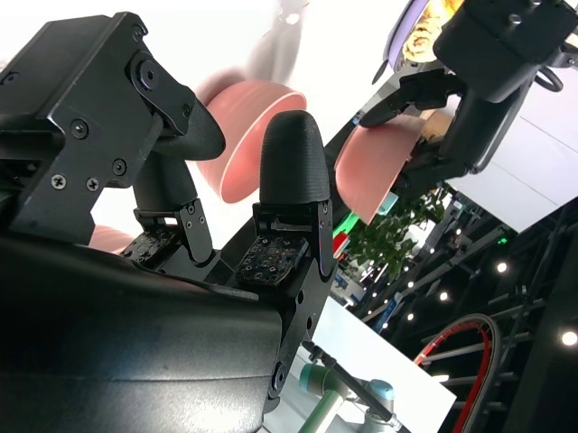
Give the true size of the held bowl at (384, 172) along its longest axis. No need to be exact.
11 centimetres

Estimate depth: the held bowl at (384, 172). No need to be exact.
34 centimetres

